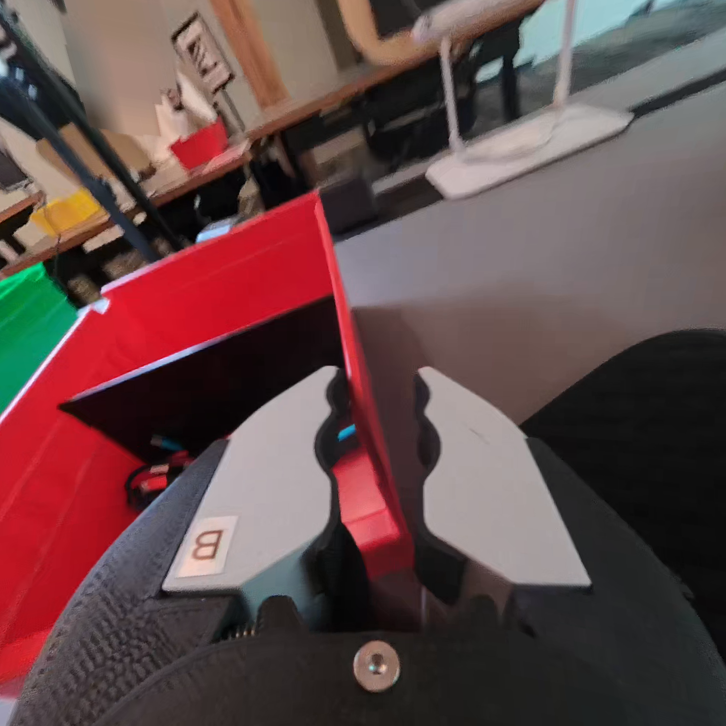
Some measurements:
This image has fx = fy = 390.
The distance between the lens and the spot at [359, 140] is 432.8 cm.
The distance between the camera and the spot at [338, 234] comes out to 55.8 cm.
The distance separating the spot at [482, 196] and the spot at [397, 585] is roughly 44.7 cm.
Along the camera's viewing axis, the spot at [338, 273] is 21.2 cm out.
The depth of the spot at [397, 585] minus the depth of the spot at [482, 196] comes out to -30.4 cm.
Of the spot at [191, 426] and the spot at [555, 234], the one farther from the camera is the spot at [555, 234].
